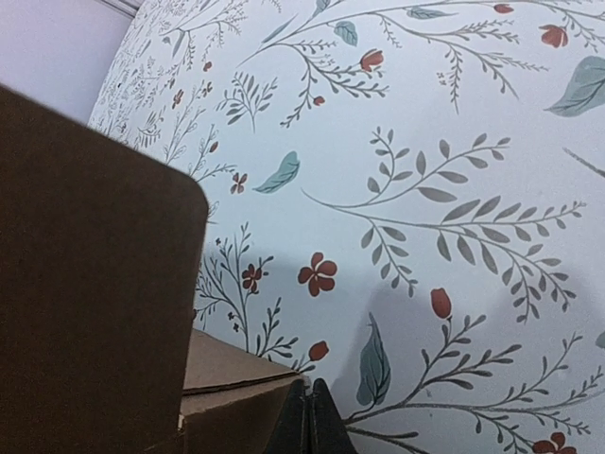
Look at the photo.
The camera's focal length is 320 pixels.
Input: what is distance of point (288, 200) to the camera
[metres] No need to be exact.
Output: The depth of point (288, 200) is 0.14 meters.
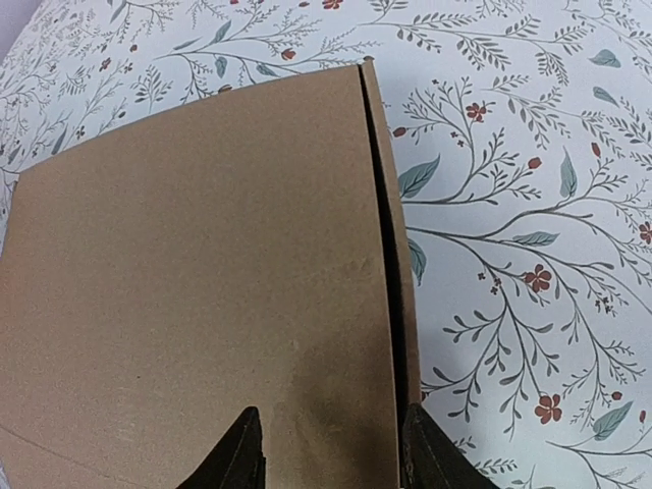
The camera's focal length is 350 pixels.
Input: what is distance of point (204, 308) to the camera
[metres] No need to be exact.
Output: The depth of point (204, 308) is 0.13 meters.
